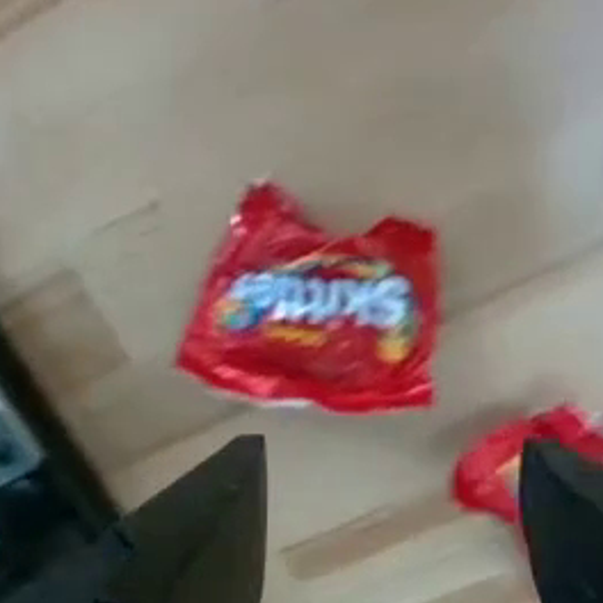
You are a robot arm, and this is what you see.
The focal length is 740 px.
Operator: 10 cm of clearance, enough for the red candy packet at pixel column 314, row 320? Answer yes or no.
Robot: yes
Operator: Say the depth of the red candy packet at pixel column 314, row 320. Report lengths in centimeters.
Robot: 22.2 cm
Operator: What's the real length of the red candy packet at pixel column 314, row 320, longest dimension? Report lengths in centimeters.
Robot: 7.5 cm
